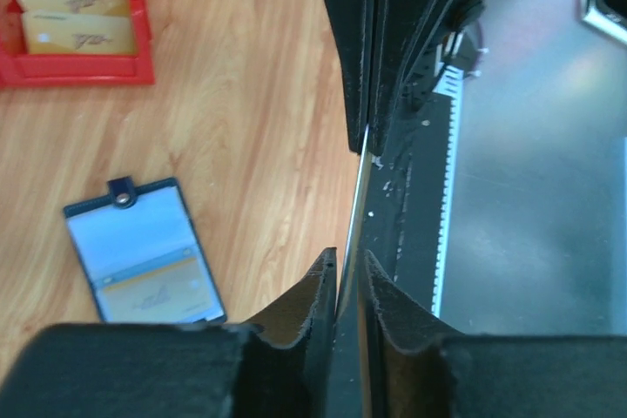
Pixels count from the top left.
How far left or right should I steer the arm to line up with the red plastic bin located at (23,70) in centimetres?
left: 28.4
Does reaching the card holder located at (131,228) mean moving the hand left or right?
left
How far ahead of your fingertips is the card holder, counting only the way the gripper faces in centimetres? Leave out the unit.
13.2
Looking down the gripper's axis, how far ahead of the tips is the red plastic bin located at (23,70) in centimetres? Leave out the unit.
22.0
